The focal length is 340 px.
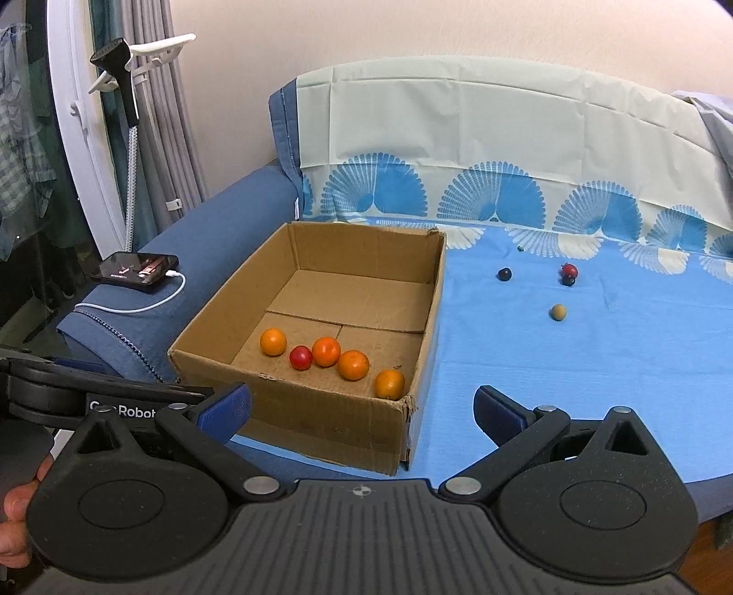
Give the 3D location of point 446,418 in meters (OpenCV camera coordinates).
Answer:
(0.106, 0.143, 0.412)

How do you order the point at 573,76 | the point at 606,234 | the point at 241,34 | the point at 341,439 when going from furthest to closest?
1. the point at 241,34
2. the point at 606,234
3. the point at 573,76
4. the point at 341,439

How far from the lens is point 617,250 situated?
0.671m

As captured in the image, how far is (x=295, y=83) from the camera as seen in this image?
2.413 feet

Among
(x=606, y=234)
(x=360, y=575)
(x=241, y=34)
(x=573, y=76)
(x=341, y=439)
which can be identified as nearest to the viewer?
(x=360, y=575)

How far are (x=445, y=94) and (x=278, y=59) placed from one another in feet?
1.758

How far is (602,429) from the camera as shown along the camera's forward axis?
0.227ft

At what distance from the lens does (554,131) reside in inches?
25.71

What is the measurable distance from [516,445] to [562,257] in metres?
0.741

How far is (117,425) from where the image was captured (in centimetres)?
7.1

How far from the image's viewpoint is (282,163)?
0.814 metres

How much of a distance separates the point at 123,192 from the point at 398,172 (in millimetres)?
840

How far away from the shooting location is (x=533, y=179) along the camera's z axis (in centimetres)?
71.8

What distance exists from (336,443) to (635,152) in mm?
938

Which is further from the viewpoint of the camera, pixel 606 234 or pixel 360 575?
pixel 606 234

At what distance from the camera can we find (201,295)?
1.588 ft

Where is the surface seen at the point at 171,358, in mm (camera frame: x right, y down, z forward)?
(-222, 61, 351)

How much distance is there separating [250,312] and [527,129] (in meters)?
0.724

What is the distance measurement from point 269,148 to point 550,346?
99.0 centimetres

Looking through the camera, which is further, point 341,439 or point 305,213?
point 305,213

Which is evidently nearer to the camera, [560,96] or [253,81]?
[560,96]

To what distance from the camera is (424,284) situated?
0.592 metres

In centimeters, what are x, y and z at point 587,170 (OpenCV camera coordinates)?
(55.4, -33.6, 66.8)
